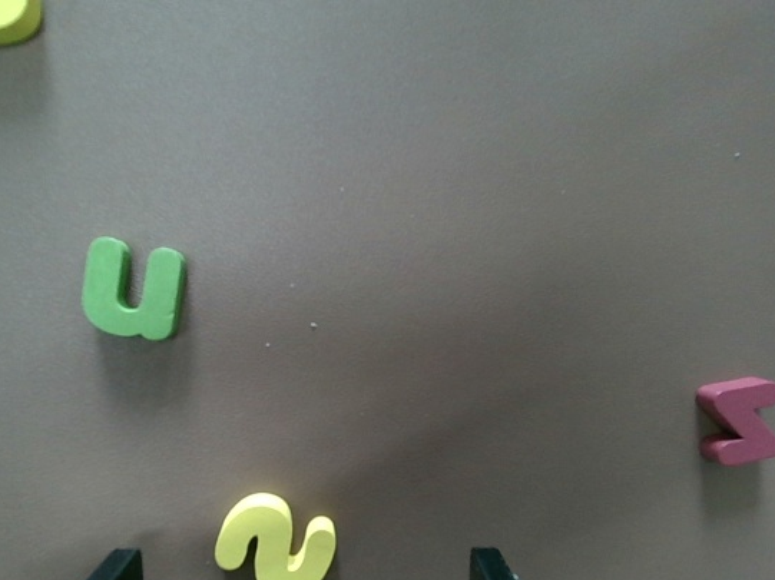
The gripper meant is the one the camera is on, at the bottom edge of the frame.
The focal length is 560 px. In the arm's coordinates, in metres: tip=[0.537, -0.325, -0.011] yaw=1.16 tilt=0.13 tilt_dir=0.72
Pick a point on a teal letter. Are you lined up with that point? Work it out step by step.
Teal letter: pixel (155, 318)
Spot straight below the gripper: (307, 559)
Gap right in the picture ≈ -0.037 m
Gap up in the picture ≈ 0.074 m
Picture right, in the arm's axes = (cos(yaw), sin(yaw)) = (cos(1.16), sin(1.16)) = (0.399, 0.917)
Picture up, in the arm's axes = (-sin(yaw), cos(yaw)) = (-0.917, 0.399)
Move = gap right × picture right + gap up × picture up = -0.037 × (0.399, 0.917) + 0.074 × (-0.917, 0.399) = (-0.083, -0.004) m
Goal = tip + move = (0.537, -0.325) + (-0.083, -0.004) = (0.454, -0.329) m
Distance to move = √((-0.083)² + (-0.004)²) = 0.083 m
Lined up (within 0.02 m)? 0.083 ≥ 0.02, so no
